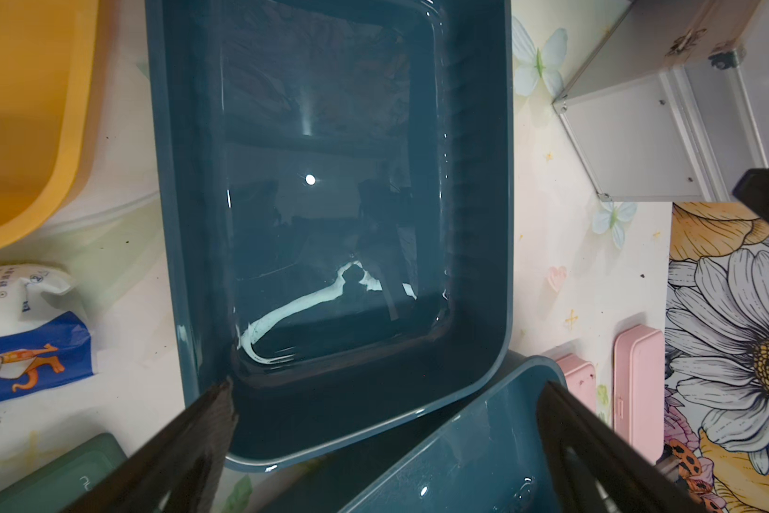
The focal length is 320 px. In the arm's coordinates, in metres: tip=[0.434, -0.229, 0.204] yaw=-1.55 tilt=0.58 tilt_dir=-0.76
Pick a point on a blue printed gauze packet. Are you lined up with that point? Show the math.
Blue printed gauze packet: pixel (19, 333)
Where the gripper would land: (296, 273)
Offset right in the picture ≈ -0.153 m
Offset up in the picture ≈ -0.011 m
Picture right, in the arm's axes = (cos(yaw), sin(yaw)) = (cos(-1.55), sin(-1.55)) = (0.021, -1.000)
Picture up, in the arm's axes = (-sin(yaw), cos(yaw)) = (1.000, 0.021)
Move = offset right × picture right + offset up × picture up = -0.153 × (0.021, -1.000) + (-0.011) × (1.000, 0.021) = (-0.014, 0.153) m
Goal = tip + move = (0.434, -0.229) + (-0.014, 0.153) = (0.420, -0.076) m
Distance to move = √((-0.014)² + 0.153²) = 0.154 m
Lined up (within 0.02 m)? 0.154 ≥ 0.02, so no
